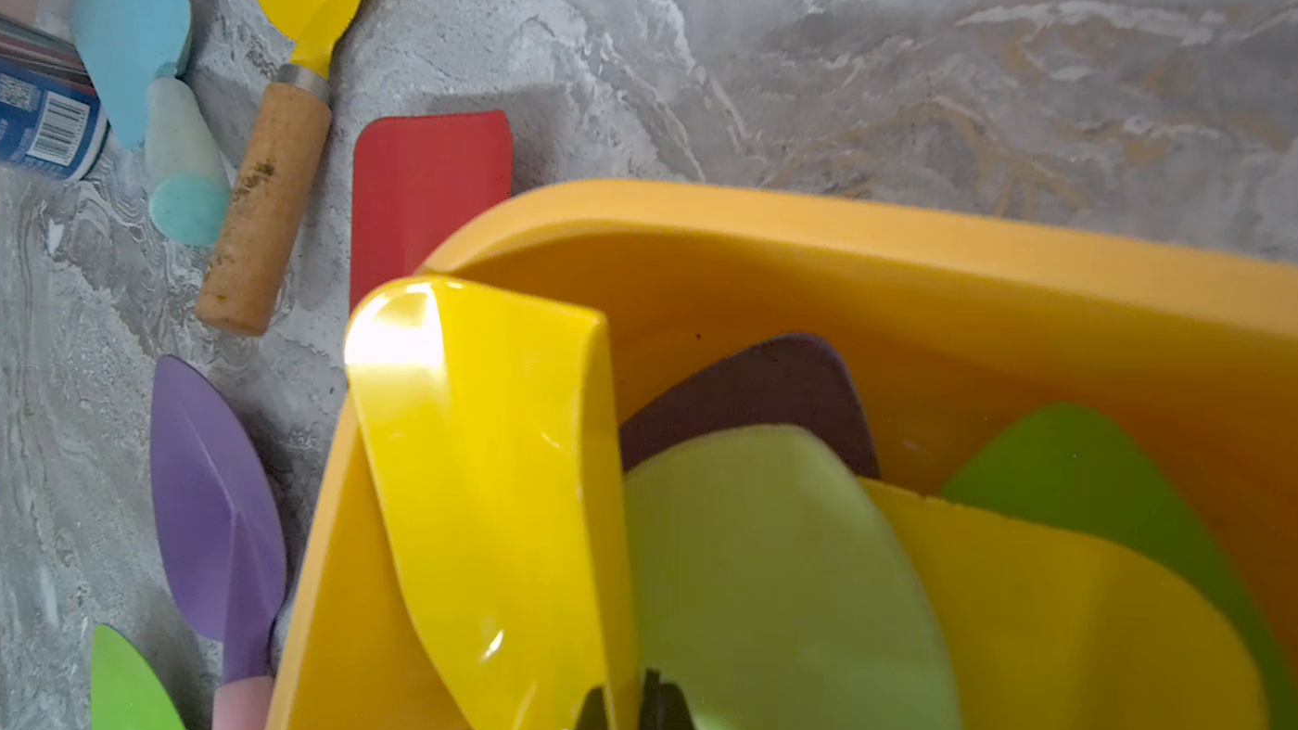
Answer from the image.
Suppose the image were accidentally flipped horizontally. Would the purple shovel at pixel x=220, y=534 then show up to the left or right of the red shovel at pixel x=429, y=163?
Right.
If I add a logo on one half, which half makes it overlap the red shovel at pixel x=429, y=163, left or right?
Left.
